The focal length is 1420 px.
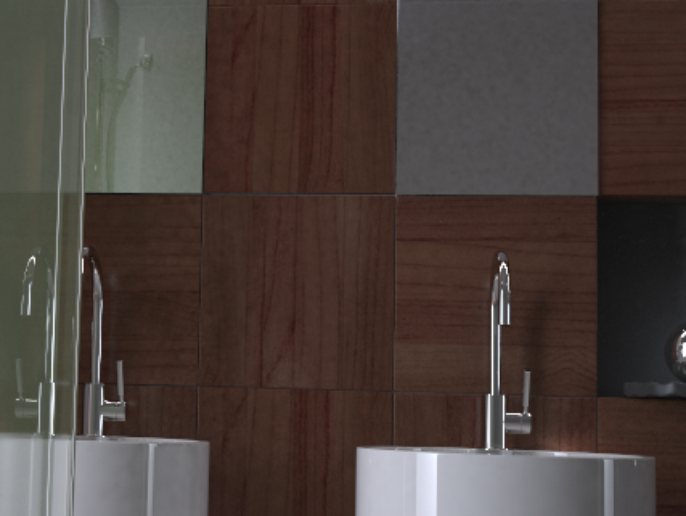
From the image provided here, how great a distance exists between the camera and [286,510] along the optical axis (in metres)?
2.29

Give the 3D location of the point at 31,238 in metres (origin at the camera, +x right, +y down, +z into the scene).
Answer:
(-0.16, -0.01, 0.72)

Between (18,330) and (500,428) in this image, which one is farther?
(500,428)

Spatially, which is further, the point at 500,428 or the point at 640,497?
the point at 500,428

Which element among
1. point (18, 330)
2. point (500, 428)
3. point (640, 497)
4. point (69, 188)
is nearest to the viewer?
point (18, 330)

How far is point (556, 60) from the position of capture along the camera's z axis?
7.74 feet

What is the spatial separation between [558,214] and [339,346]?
405 millimetres

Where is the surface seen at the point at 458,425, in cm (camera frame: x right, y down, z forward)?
(18, 26, 230)

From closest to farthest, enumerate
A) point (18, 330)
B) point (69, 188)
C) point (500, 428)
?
point (18, 330)
point (69, 188)
point (500, 428)

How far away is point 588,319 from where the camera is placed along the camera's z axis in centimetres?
232

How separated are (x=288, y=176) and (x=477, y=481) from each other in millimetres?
682

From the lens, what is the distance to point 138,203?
236 centimetres

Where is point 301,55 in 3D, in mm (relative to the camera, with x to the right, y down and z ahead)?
(-70, -336, 2375)

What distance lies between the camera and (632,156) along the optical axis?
235 centimetres

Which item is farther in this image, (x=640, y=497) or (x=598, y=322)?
(x=598, y=322)

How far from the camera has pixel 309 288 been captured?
7.65 ft

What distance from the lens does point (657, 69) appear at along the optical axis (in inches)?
92.9

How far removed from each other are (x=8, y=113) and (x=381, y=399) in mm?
1676

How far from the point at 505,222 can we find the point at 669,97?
325 millimetres

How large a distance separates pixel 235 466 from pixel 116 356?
27 centimetres

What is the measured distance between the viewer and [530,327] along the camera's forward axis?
2317mm

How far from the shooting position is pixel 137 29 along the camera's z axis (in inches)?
93.8

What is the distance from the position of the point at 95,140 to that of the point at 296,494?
2.21ft
